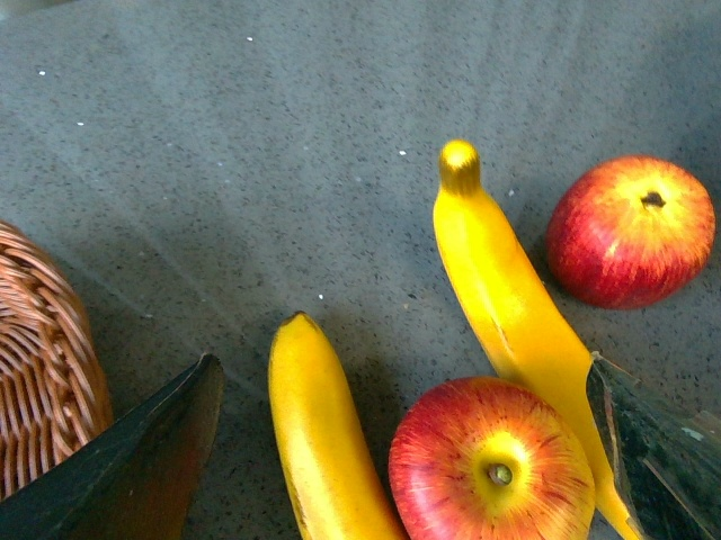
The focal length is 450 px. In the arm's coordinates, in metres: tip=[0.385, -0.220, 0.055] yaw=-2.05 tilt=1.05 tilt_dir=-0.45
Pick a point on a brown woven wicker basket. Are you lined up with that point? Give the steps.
Brown woven wicker basket: pixel (53, 388)
Going straight down, the gripper lands at: (388, 435)
Error right in the image: about -0.125 m
Error up in the image: about 0.013 m
Image right, in the arm's axes = (cos(yaw), sin(yaw)) = (cos(-2.05), sin(-2.05)) = (-0.461, -0.887)
Image up, in the arm's axes = (-sin(yaw), cos(yaw)) = (0.887, -0.461)
Move = error right * image right + error up * image up = -0.125 * (-0.461, -0.887) + 0.013 * (0.887, -0.461) = (0.069, 0.105) m
Target = tip + move = (0.385, -0.220) + (0.069, 0.105) = (0.454, -0.115) m
Distance to move = sqrt(0.069^2 + 0.105^2) = 0.126 m
Lined up (within 0.02 m)? 0.126 >= 0.02, so no
